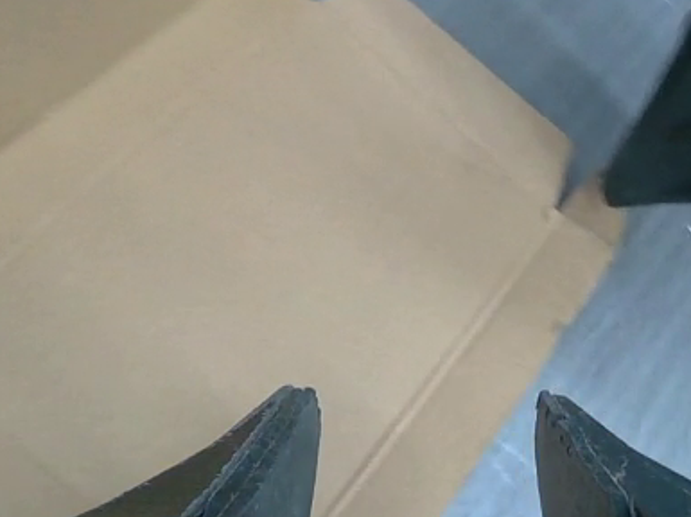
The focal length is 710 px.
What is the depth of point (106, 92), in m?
0.247
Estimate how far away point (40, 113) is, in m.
0.237
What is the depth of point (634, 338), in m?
0.288
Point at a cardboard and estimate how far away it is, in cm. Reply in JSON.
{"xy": [293, 192], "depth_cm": 25.8}
